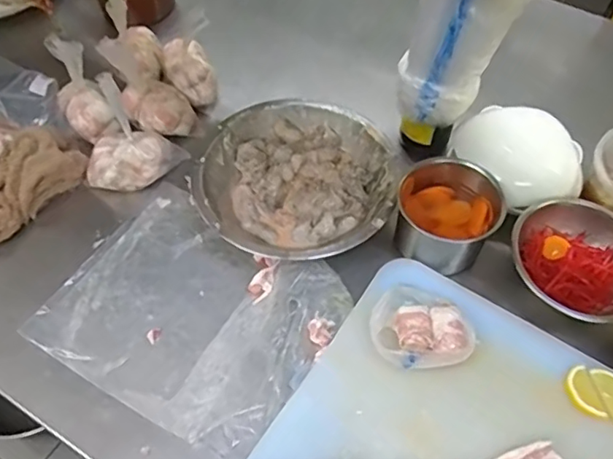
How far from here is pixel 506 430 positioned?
21.76 inches

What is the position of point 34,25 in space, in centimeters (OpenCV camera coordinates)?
(-47.4, -35.7, 98.2)

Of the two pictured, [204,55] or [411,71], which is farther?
[204,55]

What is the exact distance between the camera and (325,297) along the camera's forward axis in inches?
25.69

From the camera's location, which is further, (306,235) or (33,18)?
(33,18)

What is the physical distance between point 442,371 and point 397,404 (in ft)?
0.195

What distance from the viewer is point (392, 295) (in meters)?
0.610

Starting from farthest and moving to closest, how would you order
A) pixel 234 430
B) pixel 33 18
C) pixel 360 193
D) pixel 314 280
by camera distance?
pixel 33 18
pixel 360 193
pixel 314 280
pixel 234 430

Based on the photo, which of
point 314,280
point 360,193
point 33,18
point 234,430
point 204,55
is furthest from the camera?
point 33,18

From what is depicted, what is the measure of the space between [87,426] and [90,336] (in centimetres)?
10.0

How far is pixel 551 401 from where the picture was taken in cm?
57.1

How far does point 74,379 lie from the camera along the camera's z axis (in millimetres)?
609

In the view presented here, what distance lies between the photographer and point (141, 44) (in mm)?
862

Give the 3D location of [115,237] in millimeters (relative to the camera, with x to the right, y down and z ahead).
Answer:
(-240, 11, 708)

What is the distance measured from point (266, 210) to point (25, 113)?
1.366 feet

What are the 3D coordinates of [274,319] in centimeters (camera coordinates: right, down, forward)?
(-3.6, 10.2, 63.4)

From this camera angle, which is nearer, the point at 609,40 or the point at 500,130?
the point at 500,130

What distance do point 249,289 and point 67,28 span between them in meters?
0.626

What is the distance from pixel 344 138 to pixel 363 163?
0.050 meters

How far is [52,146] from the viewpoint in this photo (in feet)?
2.386

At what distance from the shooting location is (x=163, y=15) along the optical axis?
99.4 centimetres

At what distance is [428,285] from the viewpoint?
630 mm
